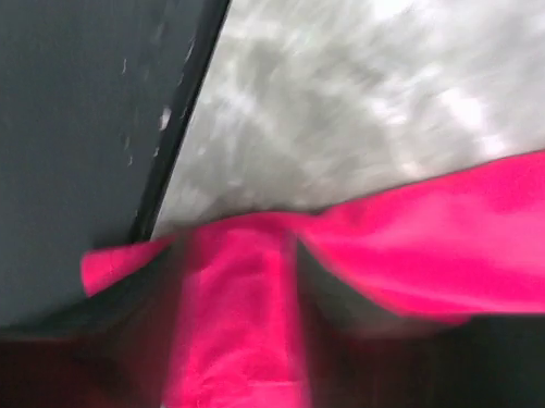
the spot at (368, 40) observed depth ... 15cm
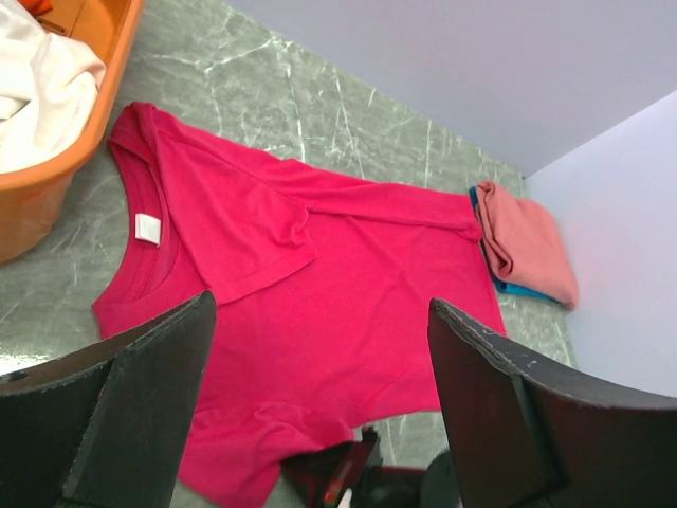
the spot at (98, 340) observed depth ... 35cm
